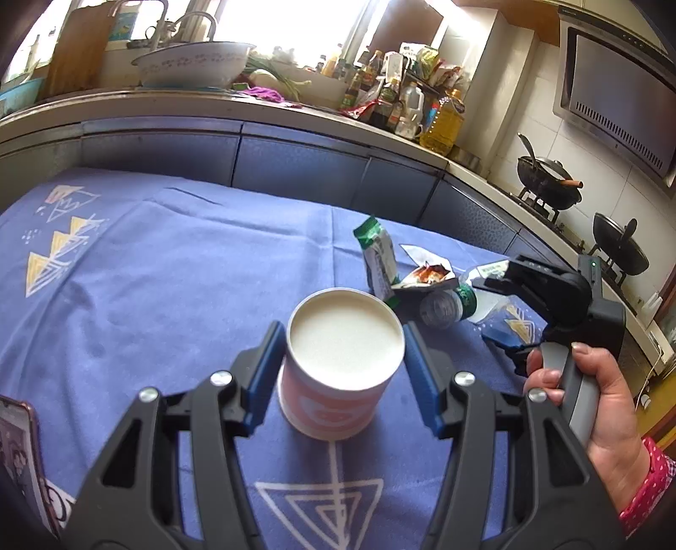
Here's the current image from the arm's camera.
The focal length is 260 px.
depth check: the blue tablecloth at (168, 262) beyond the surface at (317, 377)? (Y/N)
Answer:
Y.
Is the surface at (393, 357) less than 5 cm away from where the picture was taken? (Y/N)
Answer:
N.
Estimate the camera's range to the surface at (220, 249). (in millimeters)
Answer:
254 mm.
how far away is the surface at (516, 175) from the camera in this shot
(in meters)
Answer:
1.10 m.
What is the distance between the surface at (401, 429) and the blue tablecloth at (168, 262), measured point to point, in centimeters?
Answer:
25 cm.
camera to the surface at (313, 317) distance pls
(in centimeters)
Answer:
12 cm.
